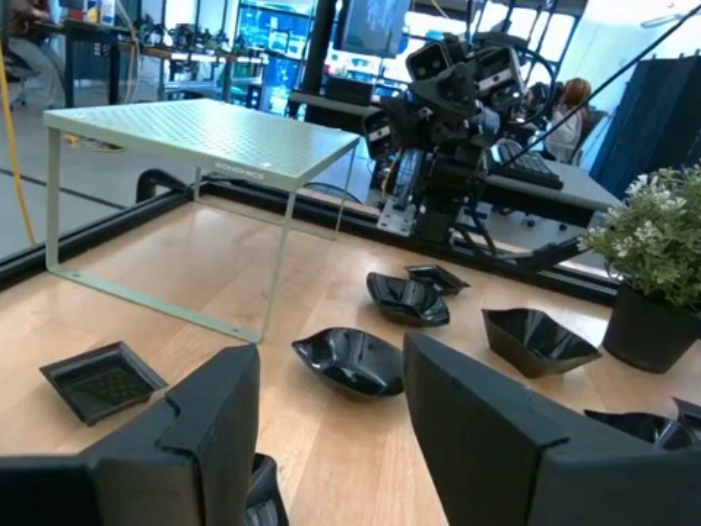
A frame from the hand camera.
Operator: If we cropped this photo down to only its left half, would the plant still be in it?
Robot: no
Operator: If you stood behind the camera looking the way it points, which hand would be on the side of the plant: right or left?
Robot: right
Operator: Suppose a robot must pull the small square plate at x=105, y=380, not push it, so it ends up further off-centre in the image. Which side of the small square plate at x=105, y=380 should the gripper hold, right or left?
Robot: left
